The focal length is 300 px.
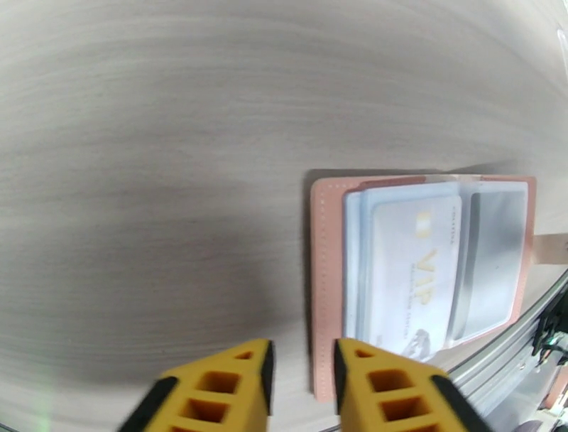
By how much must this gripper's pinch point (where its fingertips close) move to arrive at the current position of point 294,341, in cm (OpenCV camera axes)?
(-0.2, 0.6, 2.5)

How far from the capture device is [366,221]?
0.373ft

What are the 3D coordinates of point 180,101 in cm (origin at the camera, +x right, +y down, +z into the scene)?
(-3.8, -3.6, 9.0)

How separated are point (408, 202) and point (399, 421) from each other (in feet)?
0.30

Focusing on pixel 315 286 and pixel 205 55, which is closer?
pixel 205 55

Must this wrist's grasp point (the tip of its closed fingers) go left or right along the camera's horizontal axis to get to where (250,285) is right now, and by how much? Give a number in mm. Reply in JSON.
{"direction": "left", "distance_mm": 18}

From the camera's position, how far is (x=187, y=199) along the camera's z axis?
0.10 metres

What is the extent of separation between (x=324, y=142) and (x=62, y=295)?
0.383ft

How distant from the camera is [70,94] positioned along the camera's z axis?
0.07 meters

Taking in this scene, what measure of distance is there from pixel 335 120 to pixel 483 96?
117 millimetres

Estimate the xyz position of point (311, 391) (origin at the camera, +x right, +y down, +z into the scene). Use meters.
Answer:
(0.008, 0.087, 0.122)

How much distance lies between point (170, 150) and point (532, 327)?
38.9cm

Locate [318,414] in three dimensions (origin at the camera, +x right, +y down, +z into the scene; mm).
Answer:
(12, 106, 126)

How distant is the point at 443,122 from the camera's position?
136 millimetres

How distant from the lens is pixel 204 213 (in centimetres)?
9.7

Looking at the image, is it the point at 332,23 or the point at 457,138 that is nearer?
the point at 332,23

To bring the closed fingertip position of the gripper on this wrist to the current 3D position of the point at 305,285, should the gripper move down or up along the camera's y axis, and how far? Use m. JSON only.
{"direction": "up", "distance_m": 0.019}

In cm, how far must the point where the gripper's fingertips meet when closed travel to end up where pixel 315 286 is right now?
3.0

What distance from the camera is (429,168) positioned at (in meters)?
0.13

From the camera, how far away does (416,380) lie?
0.195ft

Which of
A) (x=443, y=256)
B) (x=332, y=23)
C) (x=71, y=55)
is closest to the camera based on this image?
(x=71, y=55)

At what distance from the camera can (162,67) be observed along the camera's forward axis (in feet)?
0.28

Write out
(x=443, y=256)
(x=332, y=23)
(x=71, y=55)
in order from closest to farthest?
(x=71, y=55)
(x=332, y=23)
(x=443, y=256)

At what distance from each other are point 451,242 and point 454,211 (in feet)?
0.05

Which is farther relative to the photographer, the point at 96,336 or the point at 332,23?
the point at 332,23

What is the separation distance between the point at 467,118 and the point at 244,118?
12.7cm

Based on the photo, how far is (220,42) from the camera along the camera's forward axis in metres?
0.09
